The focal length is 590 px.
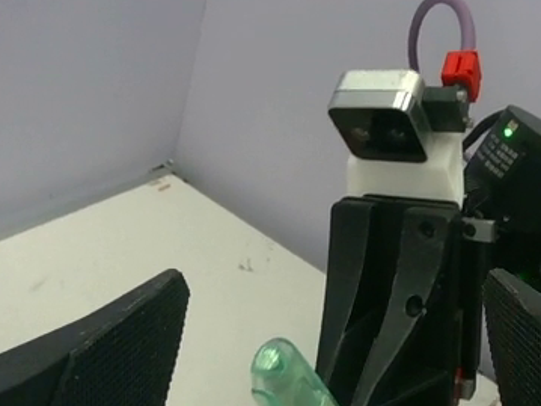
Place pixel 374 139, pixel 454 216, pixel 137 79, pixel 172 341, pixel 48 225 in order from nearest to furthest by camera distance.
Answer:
pixel 172 341, pixel 454 216, pixel 374 139, pixel 48 225, pixel 137 79

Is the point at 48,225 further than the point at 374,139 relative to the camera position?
Yes

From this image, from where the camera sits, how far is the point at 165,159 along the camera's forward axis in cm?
116.5

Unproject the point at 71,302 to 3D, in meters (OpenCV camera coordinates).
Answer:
(-0.258, 0.131, 0.816)

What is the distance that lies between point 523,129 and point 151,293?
0.24 m

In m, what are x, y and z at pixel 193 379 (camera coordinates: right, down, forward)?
(-0.094, 0.221, 0.756)

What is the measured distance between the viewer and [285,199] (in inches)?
41.65

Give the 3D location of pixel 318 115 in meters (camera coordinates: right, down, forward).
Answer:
(0.081, -0.143, 0.966)

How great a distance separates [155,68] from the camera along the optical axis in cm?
101.1

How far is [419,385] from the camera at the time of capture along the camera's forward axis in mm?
248

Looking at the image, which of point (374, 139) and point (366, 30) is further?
point (366, 30)

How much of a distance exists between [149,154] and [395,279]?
3.031 ft

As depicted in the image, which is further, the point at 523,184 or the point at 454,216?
the point at 523,184

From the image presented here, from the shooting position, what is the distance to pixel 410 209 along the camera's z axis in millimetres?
254

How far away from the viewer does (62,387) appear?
9.1 cm

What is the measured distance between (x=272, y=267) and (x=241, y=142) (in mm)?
242

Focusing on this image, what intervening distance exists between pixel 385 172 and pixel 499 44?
57.7cm

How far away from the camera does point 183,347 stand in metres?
0.80

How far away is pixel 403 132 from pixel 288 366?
4.63 inches

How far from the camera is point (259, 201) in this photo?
1093 mm

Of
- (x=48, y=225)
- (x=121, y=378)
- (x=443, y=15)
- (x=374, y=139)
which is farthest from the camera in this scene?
(x=48, y=225)

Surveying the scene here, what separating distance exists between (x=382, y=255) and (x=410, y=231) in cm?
2.3

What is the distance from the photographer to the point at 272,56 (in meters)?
0.98
